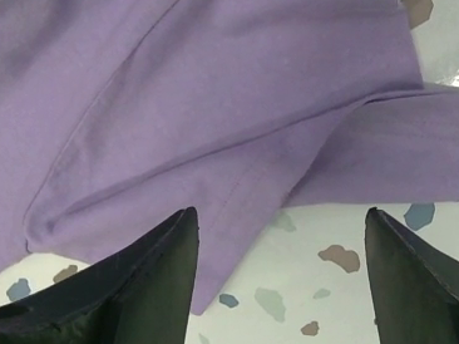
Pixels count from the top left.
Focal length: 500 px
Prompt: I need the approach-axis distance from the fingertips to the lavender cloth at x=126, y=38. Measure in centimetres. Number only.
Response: 8.9

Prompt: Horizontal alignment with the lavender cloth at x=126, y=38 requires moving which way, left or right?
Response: left

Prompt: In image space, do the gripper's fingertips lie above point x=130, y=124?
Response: no

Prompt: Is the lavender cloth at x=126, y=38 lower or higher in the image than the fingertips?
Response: higher

